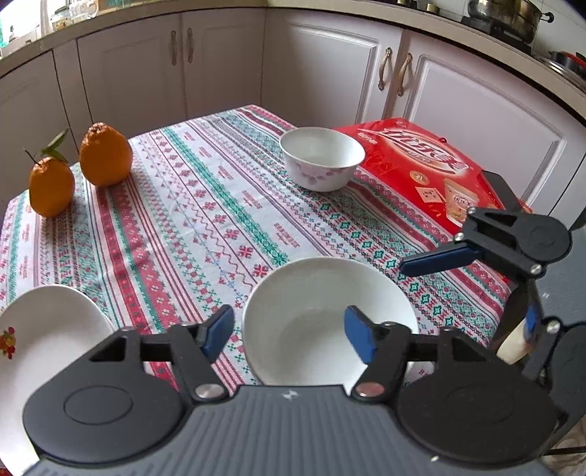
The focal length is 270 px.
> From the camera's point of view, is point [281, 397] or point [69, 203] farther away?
point [69, 203]
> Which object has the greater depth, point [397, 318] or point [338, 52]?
point [338, 52]
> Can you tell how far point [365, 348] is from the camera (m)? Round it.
0.11
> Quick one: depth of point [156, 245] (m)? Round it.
0.27
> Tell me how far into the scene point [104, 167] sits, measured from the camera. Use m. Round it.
0.29
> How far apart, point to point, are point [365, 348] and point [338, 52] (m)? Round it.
0.93
